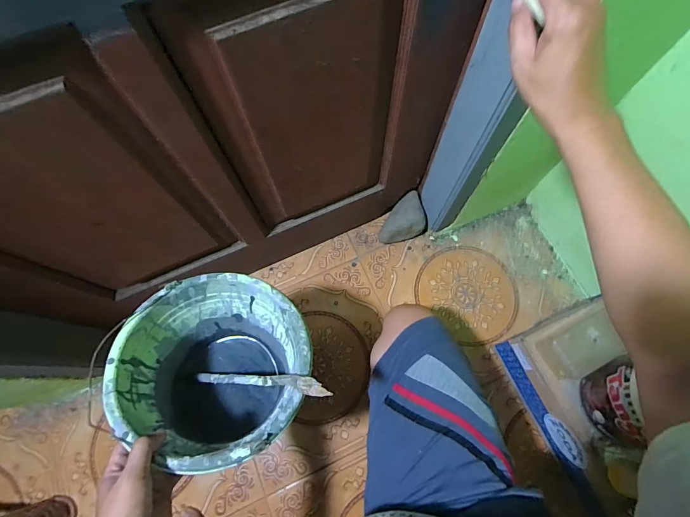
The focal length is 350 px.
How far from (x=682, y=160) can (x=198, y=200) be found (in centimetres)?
77.8

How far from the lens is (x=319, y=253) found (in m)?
0.915

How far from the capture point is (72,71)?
31.7 cm

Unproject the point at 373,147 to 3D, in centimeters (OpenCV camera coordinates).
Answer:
(5.1, -20.0, 63.7)

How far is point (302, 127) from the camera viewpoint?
531 millimetres

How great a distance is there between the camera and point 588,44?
28.4cm

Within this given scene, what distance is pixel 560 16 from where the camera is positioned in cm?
28.4

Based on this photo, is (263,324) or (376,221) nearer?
(263,324)

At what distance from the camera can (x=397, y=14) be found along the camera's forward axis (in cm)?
42.0

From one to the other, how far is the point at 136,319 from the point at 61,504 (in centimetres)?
56.2

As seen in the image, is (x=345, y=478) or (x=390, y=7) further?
(x=345, y=478)

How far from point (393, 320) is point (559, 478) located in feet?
1.608

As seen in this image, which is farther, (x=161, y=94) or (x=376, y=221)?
(x=376, y=221)

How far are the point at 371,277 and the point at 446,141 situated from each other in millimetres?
375

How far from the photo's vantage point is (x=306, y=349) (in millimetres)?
473

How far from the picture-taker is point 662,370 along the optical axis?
30.3 centimetres

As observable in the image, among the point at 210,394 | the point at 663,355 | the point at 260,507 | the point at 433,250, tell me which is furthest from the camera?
the point at 433,250

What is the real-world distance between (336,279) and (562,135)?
0.633 metres

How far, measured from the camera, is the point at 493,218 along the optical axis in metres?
0.932

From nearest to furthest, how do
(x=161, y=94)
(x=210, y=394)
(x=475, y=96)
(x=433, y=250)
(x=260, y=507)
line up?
1. (x=161, y=94)
2. (x=475, y=96)
3. (x=210, y=394)
4. (x=260, y=507)
5. (x=433, y=250)

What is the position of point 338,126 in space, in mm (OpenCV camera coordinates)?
(-10, -206, 553)

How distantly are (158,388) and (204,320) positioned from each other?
0.375 ft

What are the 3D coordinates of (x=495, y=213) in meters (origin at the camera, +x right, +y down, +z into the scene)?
(0.397, -0.120, 0.934)
